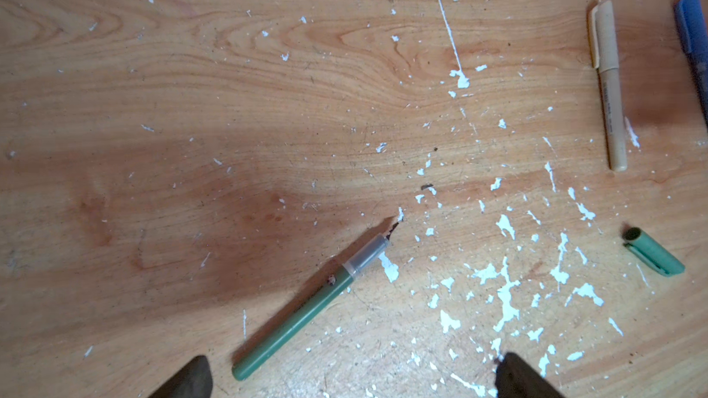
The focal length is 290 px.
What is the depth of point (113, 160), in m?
0.156
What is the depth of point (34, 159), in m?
0.147
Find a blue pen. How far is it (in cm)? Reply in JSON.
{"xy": [691, 26], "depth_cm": 27.8}
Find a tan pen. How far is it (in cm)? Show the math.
Pixel: (603, 28)
Edges: (599, 4), (616, 171)
Size in the image = sqrt((616 - 599)^2 + (171 - 4)^2) = 168 px
True size ≈ 13.6 cm
Depth = focal length * true size / size in the image = 290 * 13.6 / 168 = 23.5 cm
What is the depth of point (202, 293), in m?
0.161
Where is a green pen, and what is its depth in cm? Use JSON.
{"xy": [339, 280], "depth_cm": 17.2}
